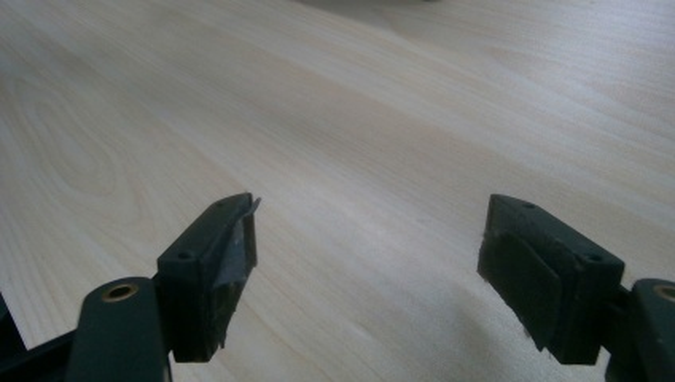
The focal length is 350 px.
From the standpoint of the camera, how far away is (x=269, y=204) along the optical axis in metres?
0.164

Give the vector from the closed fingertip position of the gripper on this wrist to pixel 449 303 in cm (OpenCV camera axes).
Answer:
(3.3, 3.3, 1.5)

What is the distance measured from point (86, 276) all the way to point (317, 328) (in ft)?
0.373

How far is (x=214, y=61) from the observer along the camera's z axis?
234 mm

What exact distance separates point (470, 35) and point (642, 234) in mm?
137

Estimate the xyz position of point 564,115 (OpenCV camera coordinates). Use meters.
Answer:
(0.108, -0.036, 0.162)

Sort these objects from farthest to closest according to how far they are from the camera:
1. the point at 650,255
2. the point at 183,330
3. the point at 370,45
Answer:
the point at 370,45, the point at 650,255, the point at 183,330

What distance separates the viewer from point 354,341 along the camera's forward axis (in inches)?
4.97

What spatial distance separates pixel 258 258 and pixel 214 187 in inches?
1.96

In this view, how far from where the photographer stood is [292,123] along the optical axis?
7.50 inches

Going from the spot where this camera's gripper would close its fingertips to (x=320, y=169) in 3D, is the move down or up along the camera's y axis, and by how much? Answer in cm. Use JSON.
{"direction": "up", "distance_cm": 1.9}

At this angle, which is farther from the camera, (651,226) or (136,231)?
(136,231)

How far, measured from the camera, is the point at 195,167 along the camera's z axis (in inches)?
7.28

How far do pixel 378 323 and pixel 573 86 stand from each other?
0.494 ft

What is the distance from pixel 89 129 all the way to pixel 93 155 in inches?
0.97

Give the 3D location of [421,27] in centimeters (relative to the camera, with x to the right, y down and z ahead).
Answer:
(5.3, -10.3, 21.5)

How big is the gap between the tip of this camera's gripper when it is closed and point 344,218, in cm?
4.2

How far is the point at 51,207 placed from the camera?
0.187 metres

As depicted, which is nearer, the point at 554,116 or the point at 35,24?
the point at 554,116

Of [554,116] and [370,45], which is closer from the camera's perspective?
[554,116]

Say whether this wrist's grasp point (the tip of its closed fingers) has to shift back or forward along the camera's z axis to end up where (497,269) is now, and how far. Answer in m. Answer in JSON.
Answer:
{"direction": "back", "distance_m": 0.022}

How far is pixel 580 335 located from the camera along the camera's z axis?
0.223ft

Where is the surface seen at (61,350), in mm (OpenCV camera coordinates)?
(-46, 27, 57)

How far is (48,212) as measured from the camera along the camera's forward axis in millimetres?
185

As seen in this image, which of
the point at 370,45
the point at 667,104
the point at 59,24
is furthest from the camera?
the point at 59,24

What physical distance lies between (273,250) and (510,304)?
97 mm

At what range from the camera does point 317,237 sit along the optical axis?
151 mm
